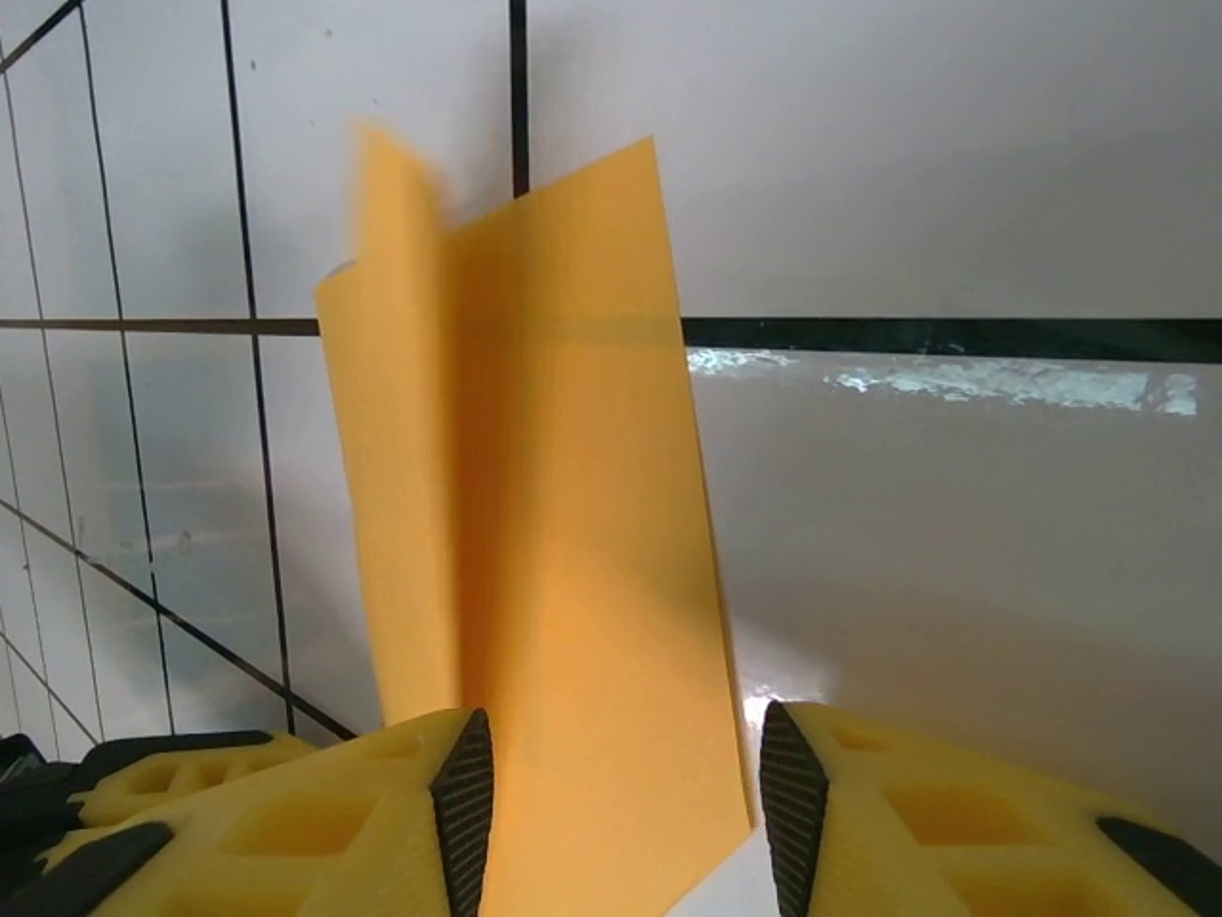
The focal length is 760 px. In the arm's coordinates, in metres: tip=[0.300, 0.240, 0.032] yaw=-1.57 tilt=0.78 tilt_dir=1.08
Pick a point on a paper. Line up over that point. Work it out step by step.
Paper: at (556, 497)
Going straight down, the gripper lands at: (721, 690)
Offset right in the image ≈ -0.031 m
Offset up in the image ≈ 0.025 m
Image right, in the arm's axes = (cos(yaw), sin(yaw)) = (cos(-1.57), sin(-1.57)) = (0.001, -1.000)
Image up, in the arm's axes = (-sin(yaw), cos(yaw)) = (1.000, 0.001)
Move = offset right · image right + offset up · image up = -0.031 · (0.001, -1.000) + 0.025 · (1.000, 0.001) = (0.025, 0.031) m
Target = tip + move = (0.300, 0.240) + (0.025, 0.031) = (0.325, 0.271) m
Length of the move = √(0.025² + 0.031²) = 0.040 m
Lined up to begin with (within 0.02 m)? 0.040 ≥ 0.02, so no
